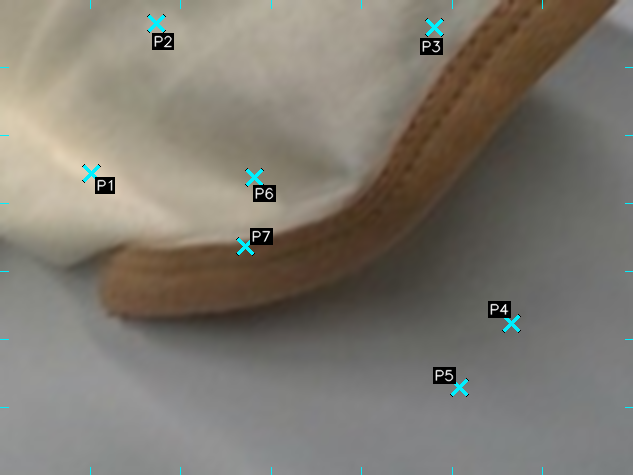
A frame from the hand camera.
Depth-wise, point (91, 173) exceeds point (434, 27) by 3.0 cm.
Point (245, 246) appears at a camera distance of 13.7 cm.
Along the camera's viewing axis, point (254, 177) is 14.1 cm out.
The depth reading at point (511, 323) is 15.9 cm.
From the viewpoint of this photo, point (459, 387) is 15.3 cm away.
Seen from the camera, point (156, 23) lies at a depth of 14.4 cm.
